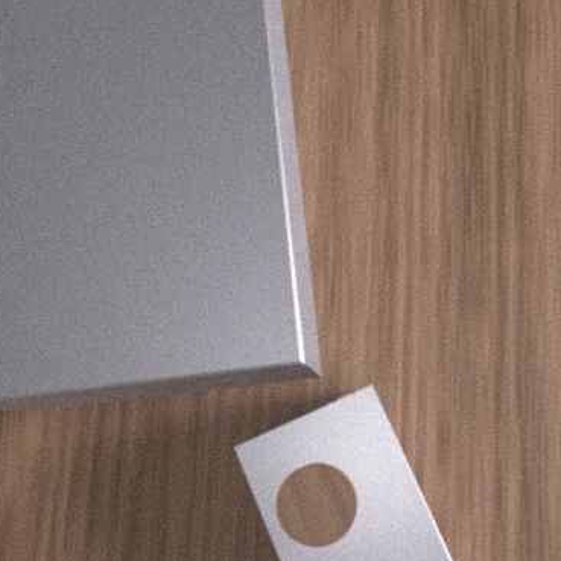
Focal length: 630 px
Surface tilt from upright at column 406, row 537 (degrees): 90
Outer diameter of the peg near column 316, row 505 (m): 0.023
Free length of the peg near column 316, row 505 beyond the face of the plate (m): 0.007
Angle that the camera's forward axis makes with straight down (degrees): 17
